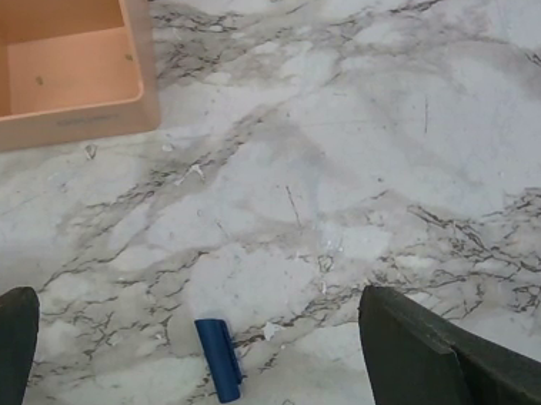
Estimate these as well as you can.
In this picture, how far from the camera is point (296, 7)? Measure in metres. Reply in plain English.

I'd estimate 0.312 m.

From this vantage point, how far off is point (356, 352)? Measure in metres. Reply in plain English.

0.276 m or so.

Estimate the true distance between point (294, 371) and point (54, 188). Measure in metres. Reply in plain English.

Roughly 0.156 m in a straight line.

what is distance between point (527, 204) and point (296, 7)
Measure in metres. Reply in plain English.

Roughly 0.158 m.

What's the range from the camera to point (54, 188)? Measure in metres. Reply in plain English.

Roughly 0.291 m.

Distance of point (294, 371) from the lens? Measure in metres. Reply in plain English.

Maybe 0.274 m.

